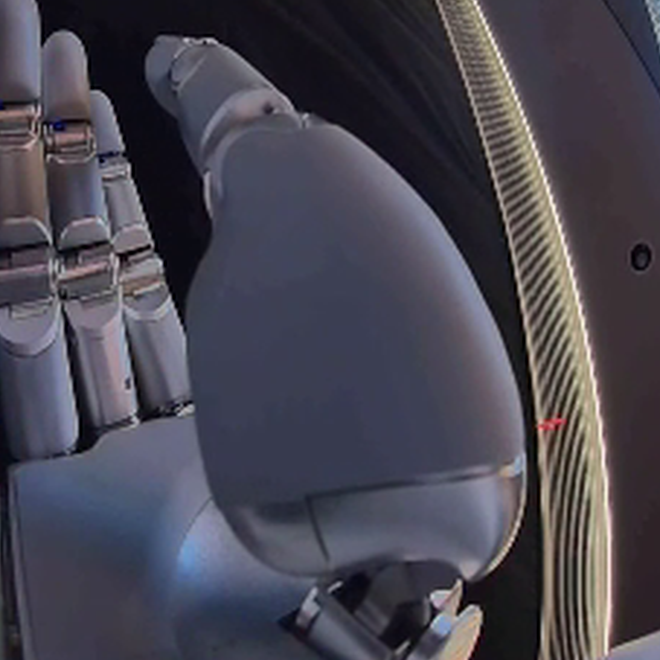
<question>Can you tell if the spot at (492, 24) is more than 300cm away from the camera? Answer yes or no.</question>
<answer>No</answer>
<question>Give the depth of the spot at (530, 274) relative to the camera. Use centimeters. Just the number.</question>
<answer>176.3</answer>
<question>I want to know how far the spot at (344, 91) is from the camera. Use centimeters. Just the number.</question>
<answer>113.1</answer>
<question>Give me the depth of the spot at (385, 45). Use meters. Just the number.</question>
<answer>1.450</answer>
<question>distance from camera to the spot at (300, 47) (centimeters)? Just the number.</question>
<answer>101.8</answer>
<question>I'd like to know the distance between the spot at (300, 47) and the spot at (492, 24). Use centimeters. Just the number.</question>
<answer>163.1</answer>
